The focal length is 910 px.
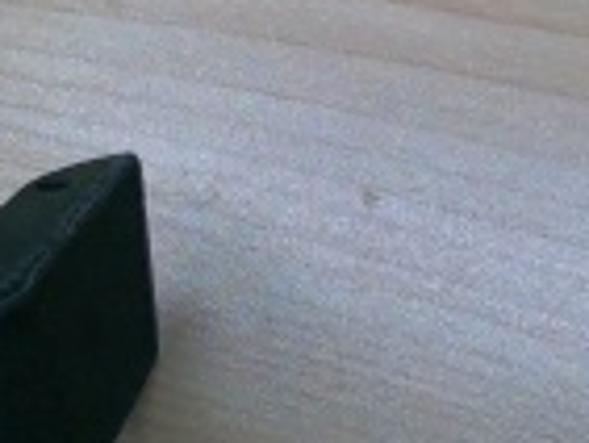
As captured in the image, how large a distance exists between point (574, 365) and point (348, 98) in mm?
44

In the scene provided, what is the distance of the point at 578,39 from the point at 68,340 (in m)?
0.078

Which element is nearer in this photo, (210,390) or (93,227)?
(93,227)

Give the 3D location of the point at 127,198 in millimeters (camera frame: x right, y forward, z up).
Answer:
(-15, 87, 2)

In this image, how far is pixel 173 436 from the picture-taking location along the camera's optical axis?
101 millimetres

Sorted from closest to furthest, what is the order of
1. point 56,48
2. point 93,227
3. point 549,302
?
point 93,227 → point 549,302 → point 56,48

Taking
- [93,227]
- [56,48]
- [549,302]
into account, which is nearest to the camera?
[93,227]

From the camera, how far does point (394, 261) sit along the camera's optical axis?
10.7 cm

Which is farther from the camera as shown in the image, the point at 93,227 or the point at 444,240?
the point at 444,240

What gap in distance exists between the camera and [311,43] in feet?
0.400

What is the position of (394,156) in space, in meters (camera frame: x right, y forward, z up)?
(0.013, 0.113, 0.008)

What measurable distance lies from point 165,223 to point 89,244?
34 mm

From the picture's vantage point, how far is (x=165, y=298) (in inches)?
4.27

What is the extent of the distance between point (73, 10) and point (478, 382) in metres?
0.075

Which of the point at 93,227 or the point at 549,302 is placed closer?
the point at 93,227

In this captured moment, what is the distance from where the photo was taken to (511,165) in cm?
11.1

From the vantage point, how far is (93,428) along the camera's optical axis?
80mm

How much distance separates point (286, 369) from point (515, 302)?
0.089 feet

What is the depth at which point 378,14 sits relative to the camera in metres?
0.123

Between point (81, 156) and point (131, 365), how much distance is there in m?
0.032

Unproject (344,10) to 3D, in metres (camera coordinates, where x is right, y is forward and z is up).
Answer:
(0.007, 0.124, 0.029)

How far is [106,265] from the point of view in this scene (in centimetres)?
8.2

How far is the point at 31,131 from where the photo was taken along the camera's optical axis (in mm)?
120
